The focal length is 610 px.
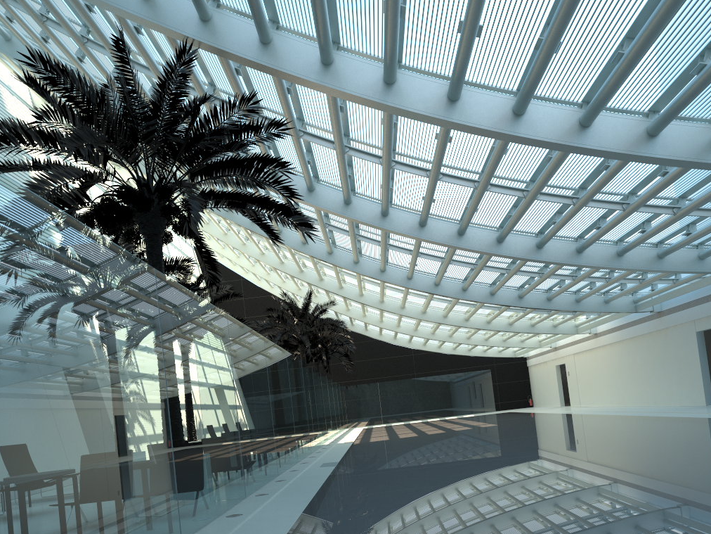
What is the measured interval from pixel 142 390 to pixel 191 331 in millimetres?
1767

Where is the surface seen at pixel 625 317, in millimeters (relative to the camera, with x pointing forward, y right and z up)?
(23512, 10361, -1934)

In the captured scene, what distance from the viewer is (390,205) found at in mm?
15516

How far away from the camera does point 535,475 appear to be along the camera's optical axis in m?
7.61

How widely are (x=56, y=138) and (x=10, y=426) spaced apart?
21.4 ft

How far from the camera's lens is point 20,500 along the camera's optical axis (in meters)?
3.18

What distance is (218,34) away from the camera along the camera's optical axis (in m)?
9.75

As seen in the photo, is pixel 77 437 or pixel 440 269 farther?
pixel 440 269

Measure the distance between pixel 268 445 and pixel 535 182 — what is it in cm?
679

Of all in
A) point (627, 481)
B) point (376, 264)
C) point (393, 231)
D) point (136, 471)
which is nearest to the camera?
point (136, 471)

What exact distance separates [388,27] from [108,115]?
4.83 meters

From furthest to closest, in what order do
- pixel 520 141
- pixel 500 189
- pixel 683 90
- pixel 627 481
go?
pixel 500 189
pixel 520 141
pixel 683 90
pixel 627 481

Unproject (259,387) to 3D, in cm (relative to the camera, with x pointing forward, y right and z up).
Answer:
(1044, -167, -206)

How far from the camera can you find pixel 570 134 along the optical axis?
30.2ft

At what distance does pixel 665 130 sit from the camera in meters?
9.18

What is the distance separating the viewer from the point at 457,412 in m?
37.0

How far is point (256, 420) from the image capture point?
31.9 ft

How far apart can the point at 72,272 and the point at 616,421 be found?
50.6ft

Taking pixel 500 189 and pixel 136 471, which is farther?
pixel 500 189

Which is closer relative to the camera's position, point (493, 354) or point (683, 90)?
point (683, 90)

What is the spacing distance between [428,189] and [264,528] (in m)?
8.55

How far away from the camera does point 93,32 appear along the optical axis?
40.0ft

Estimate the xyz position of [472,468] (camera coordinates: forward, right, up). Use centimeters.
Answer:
(917, 183, -310)
